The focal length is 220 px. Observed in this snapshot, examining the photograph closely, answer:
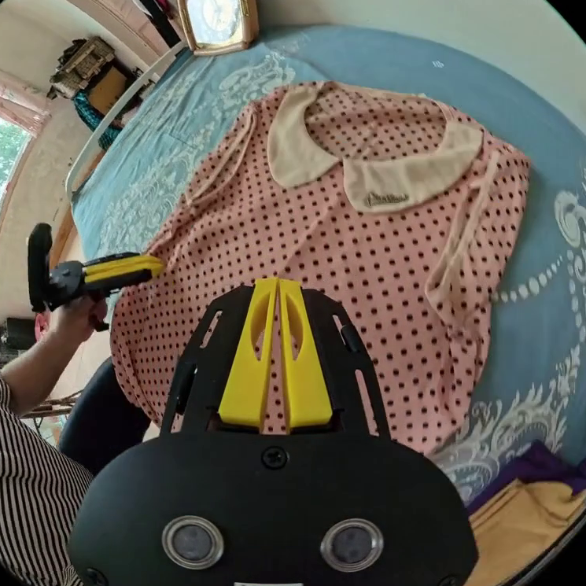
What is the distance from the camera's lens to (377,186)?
0.25 m

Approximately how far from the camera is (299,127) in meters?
0.28

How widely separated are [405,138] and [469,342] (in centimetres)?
27.2

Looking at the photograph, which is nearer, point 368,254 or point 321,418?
point 321,418

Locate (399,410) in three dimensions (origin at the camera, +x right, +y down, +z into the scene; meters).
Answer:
(0.116, 0.125, 0.205)

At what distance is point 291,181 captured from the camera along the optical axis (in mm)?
287

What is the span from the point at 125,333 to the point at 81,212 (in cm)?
65.3

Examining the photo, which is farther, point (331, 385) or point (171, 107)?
point (171, 107)

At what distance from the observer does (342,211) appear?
0.851 ft

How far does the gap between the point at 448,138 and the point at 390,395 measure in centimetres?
33.7

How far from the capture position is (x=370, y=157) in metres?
0.26

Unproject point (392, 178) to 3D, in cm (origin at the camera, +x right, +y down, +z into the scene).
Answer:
(12.5, -14.0, 23.9)

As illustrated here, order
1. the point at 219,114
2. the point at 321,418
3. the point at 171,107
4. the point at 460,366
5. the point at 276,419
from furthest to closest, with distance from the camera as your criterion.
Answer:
the point at 171,107 > the point at 219,114 > the point at 276,419 > the point at 460,366 > the point at 321,418

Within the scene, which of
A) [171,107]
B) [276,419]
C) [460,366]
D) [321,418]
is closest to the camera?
[321,418]

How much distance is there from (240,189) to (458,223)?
11.89 inches

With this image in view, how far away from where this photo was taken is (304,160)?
284mm

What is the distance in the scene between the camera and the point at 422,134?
0.23 m

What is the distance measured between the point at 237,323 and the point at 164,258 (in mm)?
316

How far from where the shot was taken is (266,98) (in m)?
0.31

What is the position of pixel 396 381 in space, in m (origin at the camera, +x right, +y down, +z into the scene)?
(0.110, 0.093, 0.212)

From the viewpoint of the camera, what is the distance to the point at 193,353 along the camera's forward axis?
0.243 ft

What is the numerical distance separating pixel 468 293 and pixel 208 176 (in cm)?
40.8
